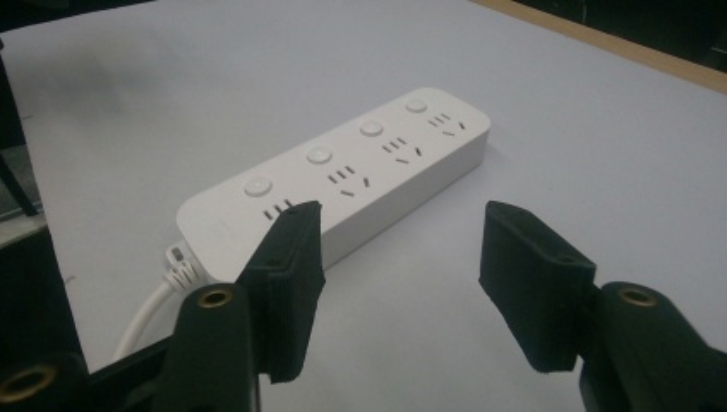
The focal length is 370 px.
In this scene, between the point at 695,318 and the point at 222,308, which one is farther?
the point at 695,318

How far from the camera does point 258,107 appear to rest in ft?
1.06

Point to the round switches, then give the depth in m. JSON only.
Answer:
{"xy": [318, 155], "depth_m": 0.226}

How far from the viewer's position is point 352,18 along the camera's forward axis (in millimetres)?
464

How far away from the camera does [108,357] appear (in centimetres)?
17.5

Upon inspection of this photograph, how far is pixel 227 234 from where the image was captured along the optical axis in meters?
0.19

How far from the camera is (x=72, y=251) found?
0.22 m

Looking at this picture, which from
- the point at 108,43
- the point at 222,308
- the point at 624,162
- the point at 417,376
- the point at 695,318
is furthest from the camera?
the point at 108,43

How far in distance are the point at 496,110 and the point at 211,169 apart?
238 millimetres

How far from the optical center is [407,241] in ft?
0.74

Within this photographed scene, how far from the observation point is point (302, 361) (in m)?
0.08

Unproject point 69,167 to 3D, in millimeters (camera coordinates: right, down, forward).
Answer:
(-213, -28, 268)

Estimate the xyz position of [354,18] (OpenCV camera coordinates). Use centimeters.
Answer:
(-1.1, -23.4, 46.4)

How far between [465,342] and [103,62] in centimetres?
42.7

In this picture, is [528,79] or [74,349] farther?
[528,79]

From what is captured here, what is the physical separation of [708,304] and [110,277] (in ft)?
1.07

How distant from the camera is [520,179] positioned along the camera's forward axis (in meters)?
0.26

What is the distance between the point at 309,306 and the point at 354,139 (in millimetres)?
170
